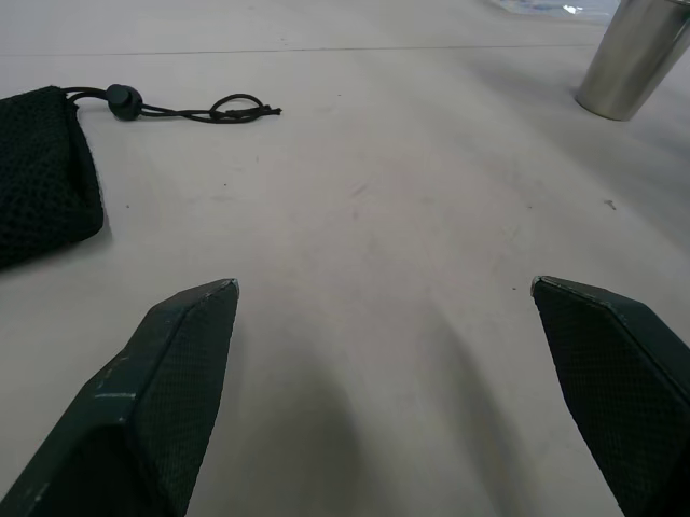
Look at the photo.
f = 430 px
From this vantage point, how far off is the spot at pixel (533, 78)? Use mm.
Answer: 312
Find the depth of the spot at pixel (266, 348). Use mm.
Answer: 122
Where along the depth axis is the spot at pixel (317, 282), counting from the camera? Use mm.
Answer: 143
Could you estimate how far the spot at pixel (433, 124) is from the camera? Use mm.
Answer: 236
Is the spot at pixel (340, 124) set back farther from the camera than the spot at pixel (408, 312)?
Answer: Yes
What's the length of the vector from the spot at pixel (340, 124) to the spot at pixel (433, 124)? Use mm.
Answer: 55
For this image, determine the depth of the spot at pixel (72, 167). Use mm.
Answer: 161
What's the spatial distance between the spot at pixel (266, 348) and the spot at pixel (408, 312)? Use mm.
Answer: 47
